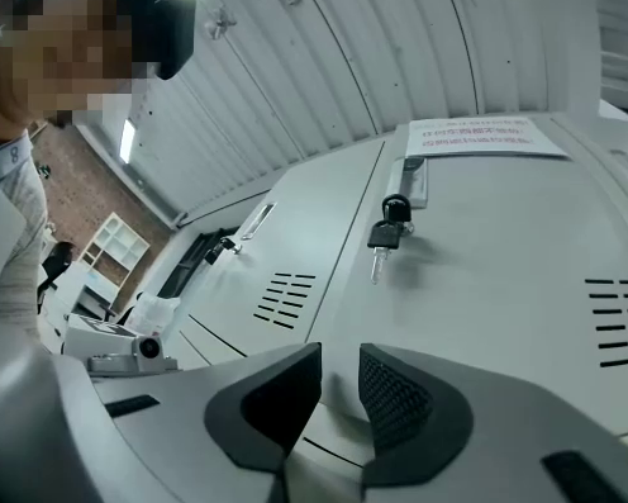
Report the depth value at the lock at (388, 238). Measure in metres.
~0.140 metres.
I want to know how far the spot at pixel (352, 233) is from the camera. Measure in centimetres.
~19.9 centimetres.
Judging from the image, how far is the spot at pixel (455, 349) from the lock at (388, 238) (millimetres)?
~94 millimetres.
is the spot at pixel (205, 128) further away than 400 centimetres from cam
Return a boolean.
False
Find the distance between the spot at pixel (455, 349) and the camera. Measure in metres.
~0.100 metres.
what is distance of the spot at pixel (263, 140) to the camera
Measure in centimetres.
~159.0 centimetres.
